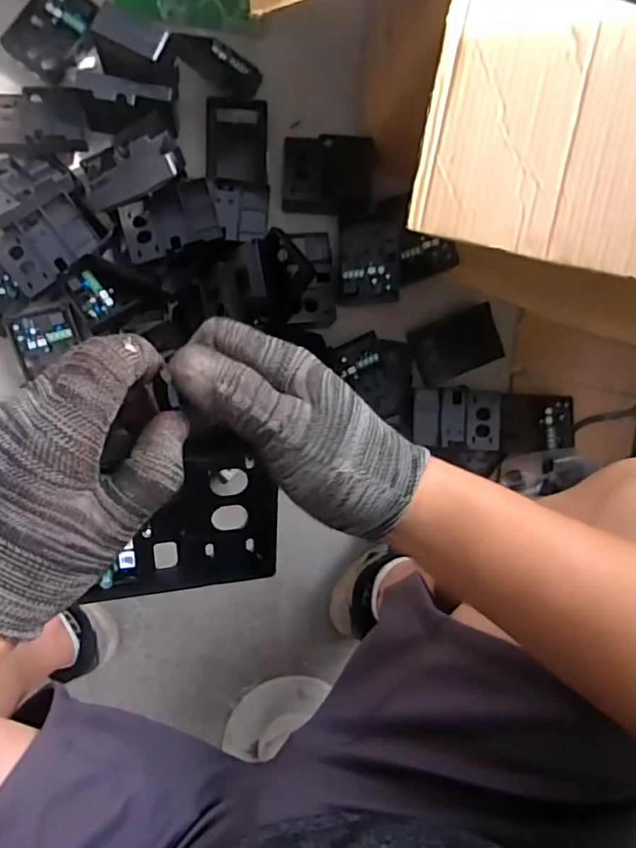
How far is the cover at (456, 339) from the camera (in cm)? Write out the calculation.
Edge pixels: (414, 363), (496, 326)
True size ≈ 13.7 cm
Apparent size = √((496 - 414)² + (363 - 326)²) = 90 px
Focal length ≈ 550 px
Distance = focal length · true size / apparent size = 550 · 13.7 / 90 = 83.7 cm
